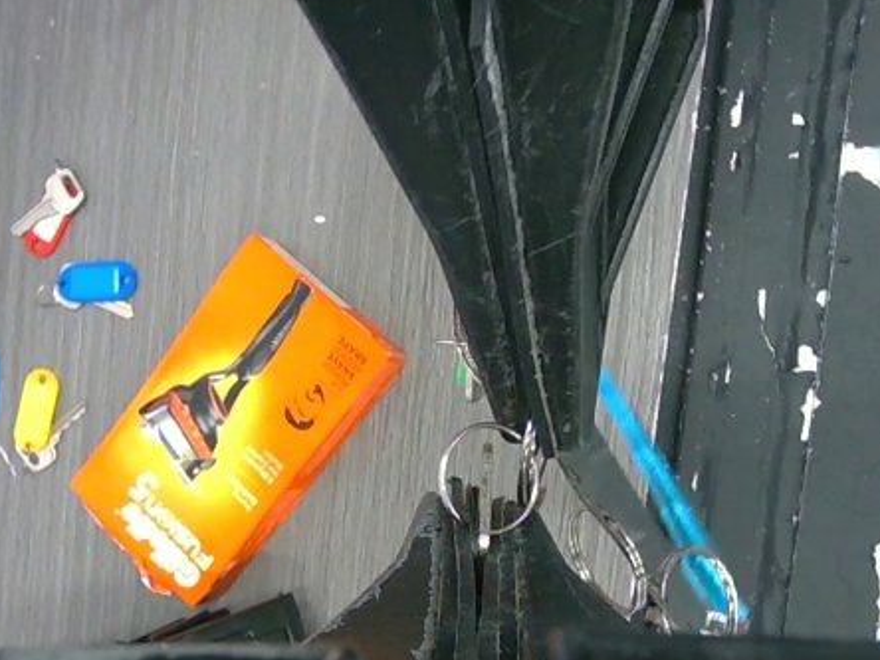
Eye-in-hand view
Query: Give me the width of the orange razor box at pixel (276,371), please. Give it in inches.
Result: 4 in.
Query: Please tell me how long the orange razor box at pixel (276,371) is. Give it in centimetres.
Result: 18 cm.
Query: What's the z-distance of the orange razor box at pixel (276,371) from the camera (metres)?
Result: 0.40 m.
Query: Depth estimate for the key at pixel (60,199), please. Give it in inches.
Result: 17 in.
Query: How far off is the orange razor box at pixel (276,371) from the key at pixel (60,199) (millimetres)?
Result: 175 mm.
